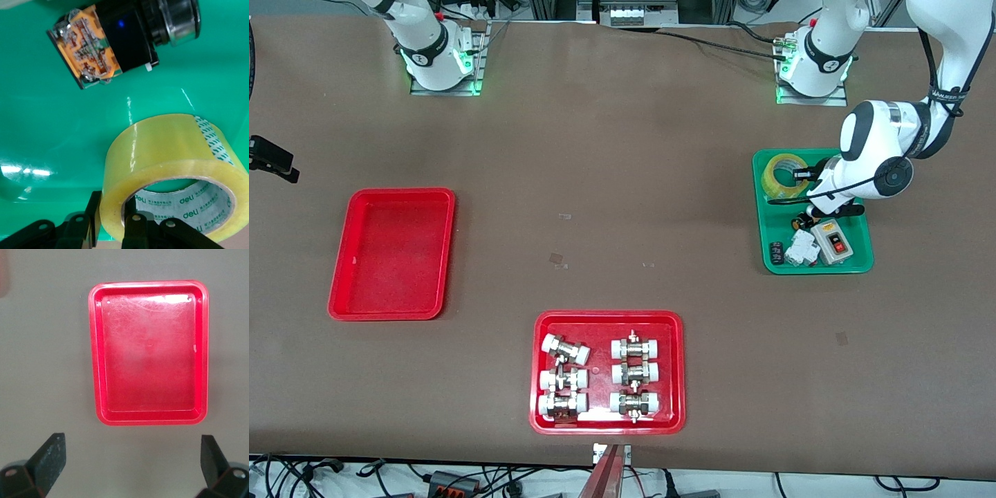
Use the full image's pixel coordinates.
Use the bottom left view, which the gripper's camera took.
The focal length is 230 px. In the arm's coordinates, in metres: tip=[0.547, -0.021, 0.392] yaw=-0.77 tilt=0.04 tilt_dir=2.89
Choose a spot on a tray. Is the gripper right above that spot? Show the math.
Tray: pixel (149, 354)
Going straight down, the gripper lands at: (150, 357)
Offset right in the image ≈ -0.002 m
Offset up in the image ≈ 0.008 m
Image right, in the arm's axes = (cos(yaw), sin(yaw)) = (cos(-0.77), sin(-0.77)) = (0.718, -0.696)
Image up, in the arm's axes = (-sin(yaw), cos(yaw)) = (0.696, 0.718)
Move = offset right × image right + offset up × image up = -0.002 × (0.718, -0.696) + 0.008 × (0.696, 0.718) = (0.004, 0.007) m
Goal = tip + move = (0.547, -0.021) + (0.004, 0.007) = (0.551, -0.014) m
Distance to move = √(0.004² + 0.007²) = 0.008 m
Lined up (within 0.02 m)? 0.008 < 0.02, so yes
